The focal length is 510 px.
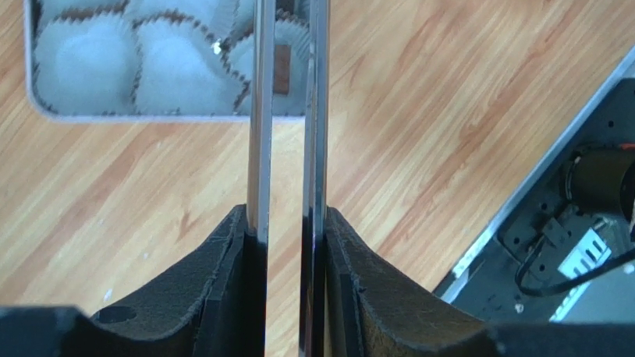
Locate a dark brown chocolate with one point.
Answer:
[282, 68]

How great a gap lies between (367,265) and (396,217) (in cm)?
33.4

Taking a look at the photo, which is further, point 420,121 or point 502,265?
point 502,265

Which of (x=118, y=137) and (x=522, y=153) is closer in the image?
(x=118, y=137)

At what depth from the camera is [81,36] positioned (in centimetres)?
31.0

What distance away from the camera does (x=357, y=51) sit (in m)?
0.40

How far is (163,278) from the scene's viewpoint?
91 millimetres

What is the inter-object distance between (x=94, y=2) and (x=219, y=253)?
0.27 metres

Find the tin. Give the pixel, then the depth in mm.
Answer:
[32,87], 281 mm

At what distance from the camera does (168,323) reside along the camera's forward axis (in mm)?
68

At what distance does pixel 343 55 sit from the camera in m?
0.39

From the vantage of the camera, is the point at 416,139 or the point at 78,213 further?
the point at 416,139

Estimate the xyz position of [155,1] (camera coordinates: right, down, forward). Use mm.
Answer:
(-106, -116, 320)

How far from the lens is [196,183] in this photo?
373mm

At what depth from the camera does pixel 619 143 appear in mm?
482

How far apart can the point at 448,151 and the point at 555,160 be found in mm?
110

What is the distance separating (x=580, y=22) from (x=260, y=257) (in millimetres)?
450

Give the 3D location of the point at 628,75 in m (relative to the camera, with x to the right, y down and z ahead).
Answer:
(0.290, -0.096, 0.484)

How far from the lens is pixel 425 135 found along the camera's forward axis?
16.81 inches
